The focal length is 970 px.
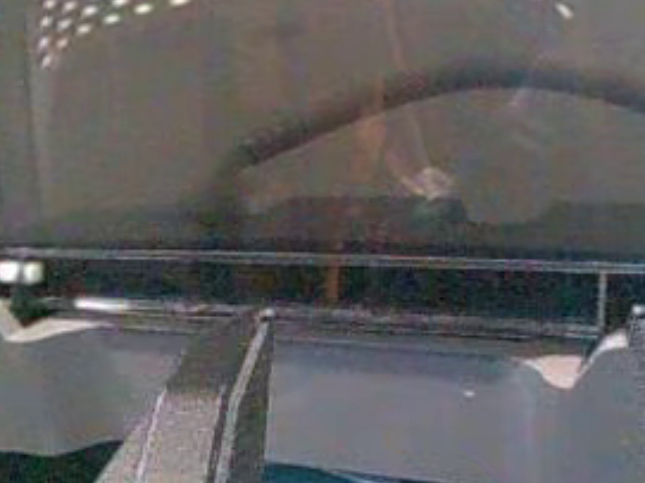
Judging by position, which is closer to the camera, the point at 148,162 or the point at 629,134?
the point at 629,134

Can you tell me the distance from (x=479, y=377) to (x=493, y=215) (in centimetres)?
7.0

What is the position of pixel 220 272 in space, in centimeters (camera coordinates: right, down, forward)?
(-5.2, 1.6, 50.1)

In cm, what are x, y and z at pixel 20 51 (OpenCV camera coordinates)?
(-16.5, -10.4, 52.8)

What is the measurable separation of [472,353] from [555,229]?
6.4 centimetres

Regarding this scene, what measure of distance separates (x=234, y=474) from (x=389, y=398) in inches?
14.42

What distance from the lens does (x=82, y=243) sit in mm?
551

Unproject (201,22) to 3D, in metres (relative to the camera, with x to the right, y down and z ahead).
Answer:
(-0.059, -0.107, 0.472)

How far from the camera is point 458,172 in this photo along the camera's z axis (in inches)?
16.74

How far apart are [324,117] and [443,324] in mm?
112

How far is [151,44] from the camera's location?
1.612 ft

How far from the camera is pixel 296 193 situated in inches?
18.80

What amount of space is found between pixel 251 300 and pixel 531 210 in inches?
6.17

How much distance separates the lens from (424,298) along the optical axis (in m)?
0.441

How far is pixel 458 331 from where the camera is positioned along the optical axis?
42.5cm

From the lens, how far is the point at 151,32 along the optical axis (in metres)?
0.489

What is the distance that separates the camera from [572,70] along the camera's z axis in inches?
14.98

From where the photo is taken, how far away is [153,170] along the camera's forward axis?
1.699ft

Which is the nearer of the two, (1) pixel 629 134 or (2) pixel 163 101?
(1) pixel 629 134

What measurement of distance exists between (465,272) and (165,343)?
0.163 meters
